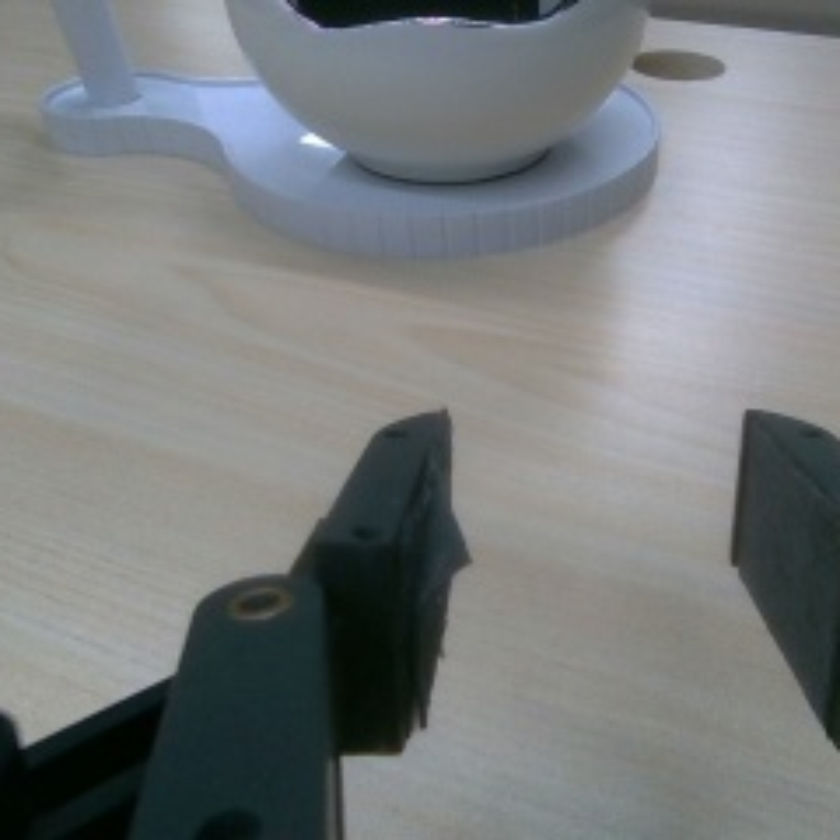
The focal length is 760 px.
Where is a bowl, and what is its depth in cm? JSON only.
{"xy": [435, 78], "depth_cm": 21.0}
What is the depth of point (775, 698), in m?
0.136
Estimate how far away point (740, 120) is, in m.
0.334
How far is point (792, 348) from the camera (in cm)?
21.2
